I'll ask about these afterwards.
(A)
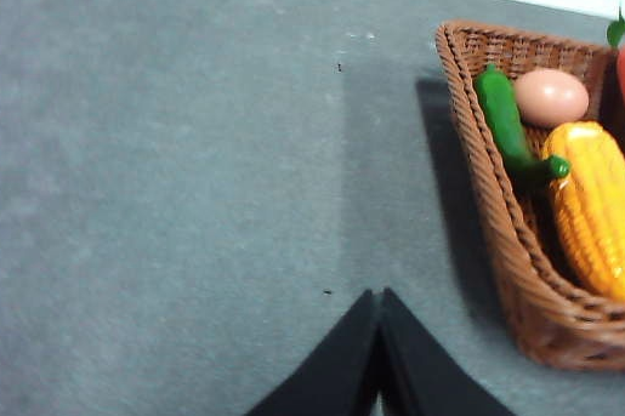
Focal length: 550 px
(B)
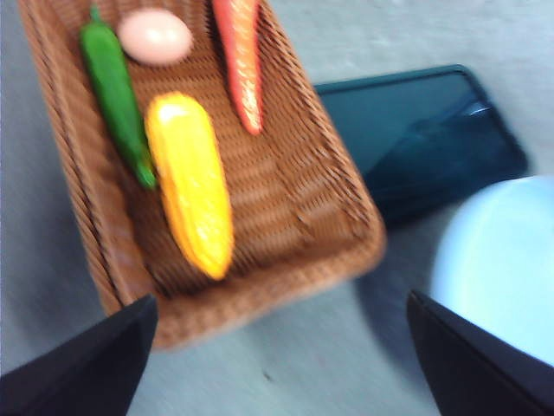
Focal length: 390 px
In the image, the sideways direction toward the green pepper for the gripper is left.
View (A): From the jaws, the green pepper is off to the right as seen in the photo.
